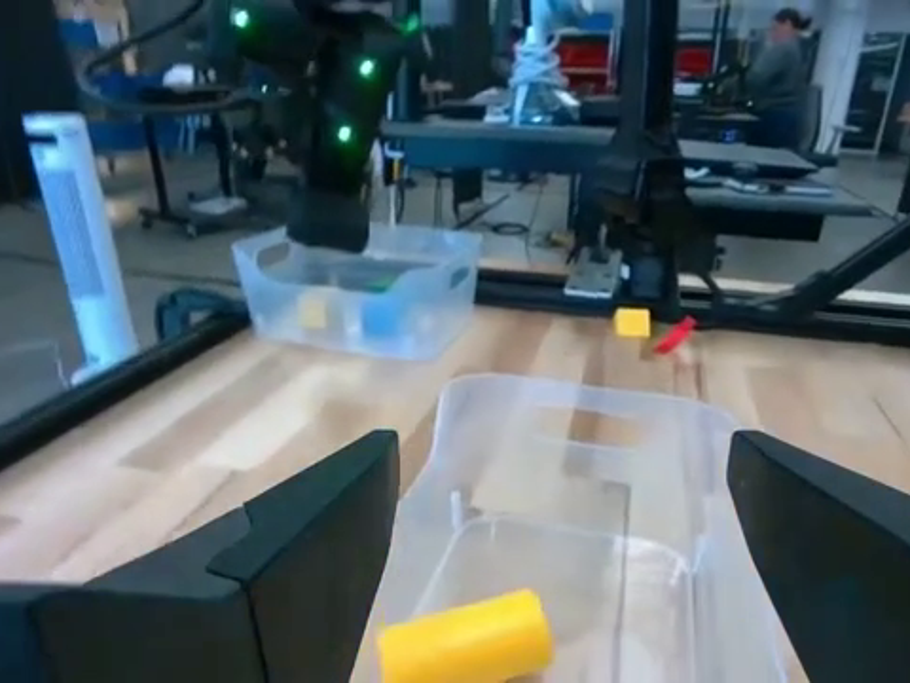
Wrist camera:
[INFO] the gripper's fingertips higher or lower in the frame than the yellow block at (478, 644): higher
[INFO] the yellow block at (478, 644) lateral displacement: left 0.9 inches
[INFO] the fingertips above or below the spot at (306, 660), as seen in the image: above
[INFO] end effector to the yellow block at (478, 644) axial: 3.0 inches
